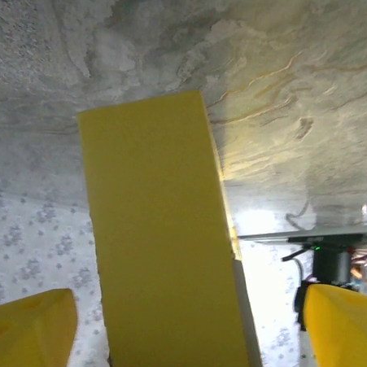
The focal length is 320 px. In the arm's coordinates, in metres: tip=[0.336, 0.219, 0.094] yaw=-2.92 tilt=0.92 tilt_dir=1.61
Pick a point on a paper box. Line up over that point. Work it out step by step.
Paper box: pixel (154, 230)
Going straight down, the gripper lands at: (240, 62)
Gap right in the picture ~ -0.013 m
Gap up in the picture ~ 0.026 m, after correcting for the viewing angle (in raw pixels, the point is below the landing spot)
Picture right, in the arm's axes = (cos(yaw), sin(yaw)) = (cos(-2.92), sin(-2.92)) = (-0.976, -0.220)
Picture up, in the arm's axes = (-sin(yaw), cos(yaw)) = (0.220, -0.976)
Move = gap right * picture right + gap up * picture up = -0.013 * (-0.976, -0.220) + 0.026 * (0.220, -0.976) = (0.018, -0.023) m
Goal = tip + move = (0.336, 0.219) + (0.018, -0.023) = (0.354, 0.196) m
Distance to move = sqrt(0.018**2 + (-0.023)**2) = 0.029 m
Lined up before moving (within 0.02 m)? 0.029 >= 0.02, so no
